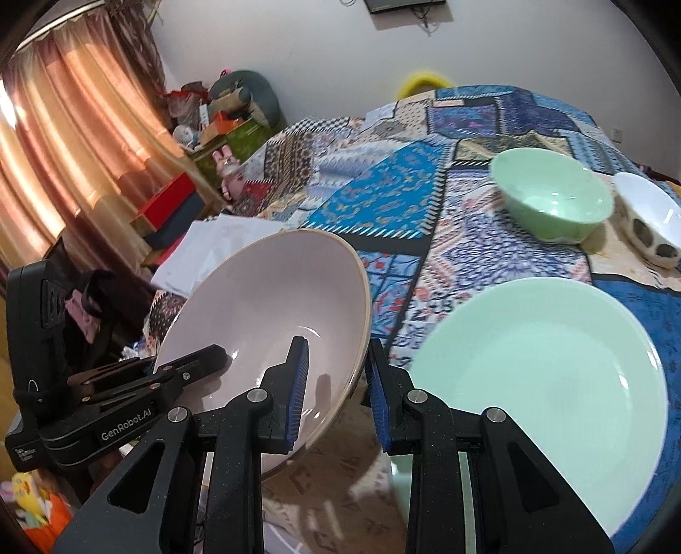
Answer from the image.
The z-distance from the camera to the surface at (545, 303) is 13.1 cm.
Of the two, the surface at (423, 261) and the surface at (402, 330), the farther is the surface at (423, 261).
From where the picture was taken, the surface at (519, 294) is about 14.2 cm away.
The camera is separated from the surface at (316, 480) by 13.5 cm.
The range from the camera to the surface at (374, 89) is 113.7 cm.
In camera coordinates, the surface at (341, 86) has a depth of 117.3 cm.
